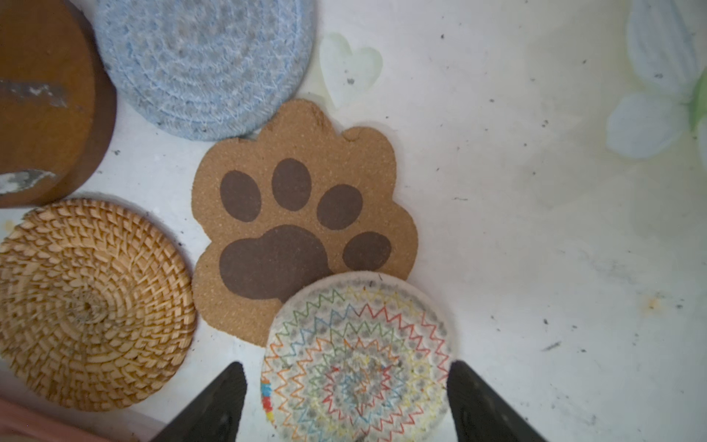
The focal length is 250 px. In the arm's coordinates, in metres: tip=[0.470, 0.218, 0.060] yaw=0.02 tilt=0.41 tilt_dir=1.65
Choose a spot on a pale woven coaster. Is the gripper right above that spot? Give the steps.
Pale woven coaster: pixel (357, 362)
Where the gripper would land: (345, 337)
Gap right in the image ≈ 0.006 m
Gap up in the image ≈ -0.013 m
Image right, in the arm's axes = (cos(yaw), sin(yaw)) = (cos(0.02), sin(0.02)) = (1.000, 0.020)
Image up, in the arm's axes = (-sin(yaw), cos(yaw)) = (-0.020, 1.000)
Move = gap right × image right + gap up × image up = 0.006 × (1.000, 0.020) + (-0.013) × (-0.020, 1.000) = (0.006, -0.013) m
Target = tip + move = (0.470, 0.218) + (0.006, -0.013) = (0.476, 0.205) m
Length of the move = √(0.006² + (-0.013)²) = 0.014 m
Lined up (within 0.02 m)? 0.014 < 0.02, so yes
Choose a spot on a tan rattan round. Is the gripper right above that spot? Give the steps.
Tan rattan round: pixel (97, 307)
Where the gripper would land: (345, 337)
Gap right in the image ≈ -0.132 m
Gap up in the image ≈ 0.014 m
Image right, in the arm's axes = (cos(yaw), sin(yaw)) = (cos(0.02), sin(0.02)) = (1.000, 0.020)
Image up, in the arm's axes = (-sin(yaw), cos(yaw)) = (-0.020, 1.000)
Move = gap right × image right + gap up × image up = -0.132 × (1.000, 0.020) + 0.014 × (-0.020, 1.000) = (-0.132, 0.011) m
Target = tip + move = (0.470, 0.218) + (-0.132, 0.011) = (0.338, 0.229) m
Length of the move = √((-0.132)² + 0.011²) = 0.132 m
Lined up (within 0.02 m)? 0.132 ≥ 0.02, so no
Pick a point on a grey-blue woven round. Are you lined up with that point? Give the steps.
Grey-blue woven round: pixel (207, 63)
Where the gripper would land: (345, 337)
Gap right in the image ≈ -0.067 m
Gap up in the image ≈ 0.127 m
Image right, in the arm's axes = (cos(yaw), sin(yaw)) = (cos(0.02), sin(0.02)) = (1.000, 0.020)
Image up, in the arm's axes = (-sin(yaw), cos(yaw)) = (-0.020, 1.000)
Move = gap right × image right + gap up × image up = -0.067 × (1.000, 0.020) + 0.127 × (-0.020, 1.000) = (-0.070, 0.126) m
Target = tip + move = (0.470, 0.218) + (-0.070, 0.126) = (0.400, 0.344) m
Length of the move = √((-0.070)² + 0.126²) = 0.144 m
Lined up (within 0.02 m)? 0.144 ≥ 0.02, so no
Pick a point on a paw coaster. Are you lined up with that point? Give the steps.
Paw coaster: pixel (298, 214)
Where the gripper would land: (345, 337)
Gap right in the image ≈ -0.025 m
Gap up in the image ≈ 0.059 m
Image right, in the arm's axes = (cos(yaw), sin(yaw)) = (cos(0.02), sin(0.02)) = (1.000, 0.020)
Image up, in the arm's axes = (-sin(yaw), cos(yaw)) = (-0.020, 1.000)
Move = gap right × image right + gap up × image up = -0.025 × (1.000, 0.020) + 0.059 × (-0.020, 1.000) = (-0.026, 0.058) m
Target = tip + move = (0.470, 0.218) + (-0.026, 0.058) = (0.444, 0.276) m
Length of the move = √((-0.026)² + 0.058²) = 0.064 m
Lined up (within 0.02 m)? 0.064 ≥ 0.02, so no
